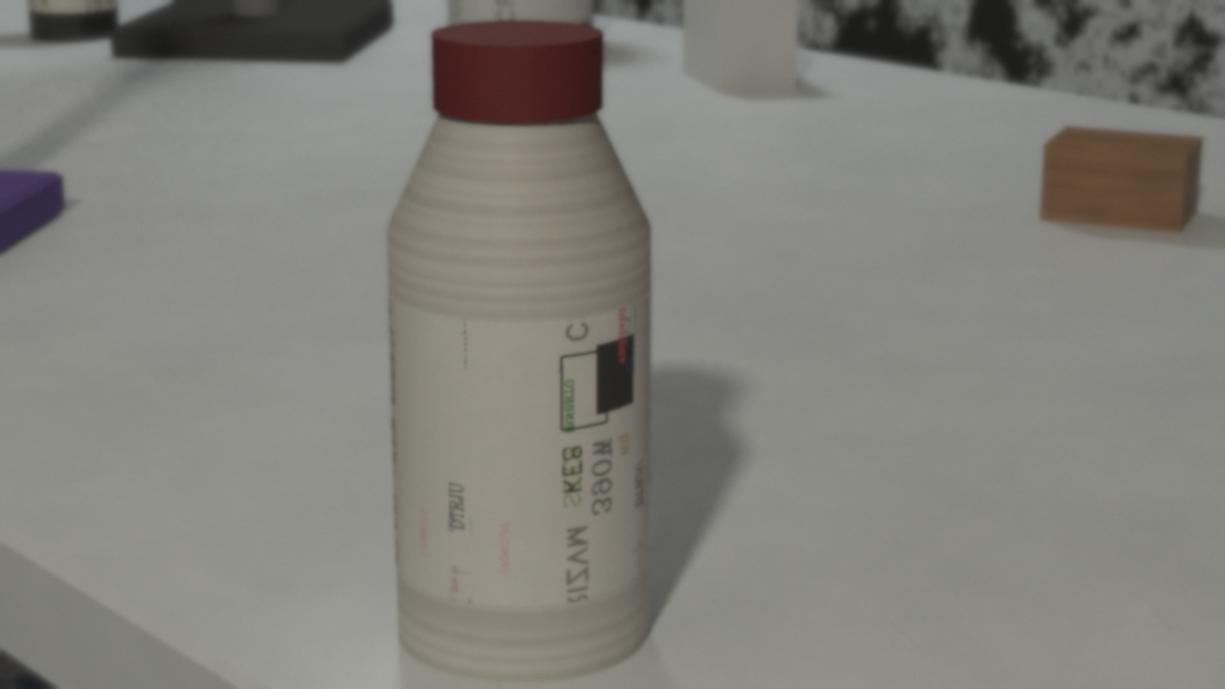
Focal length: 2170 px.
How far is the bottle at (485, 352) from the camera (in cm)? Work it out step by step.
Actual size ≈ 4.6 cm
Opposite edges: (389, 352), (650, 352)
Apparent size = 650 − 389 = 261 px
Distance = focal length × actual size / apparent size = 2170 × 4.6 / 261 = 38.2 cm
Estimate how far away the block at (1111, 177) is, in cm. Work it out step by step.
Actual size ≈ 5.2 cm
Opposite edges: (1042, 172), (1199, 185)
Apparent size = √((1199 − 1042)² + (185 − 172)²) = 158 px
Distance = focal length × actual size / apparent size = 2170 × 5.2 / 158 = 71.4 cm
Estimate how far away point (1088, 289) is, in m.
0.644
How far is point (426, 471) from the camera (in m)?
0.382
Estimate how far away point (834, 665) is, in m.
0.395
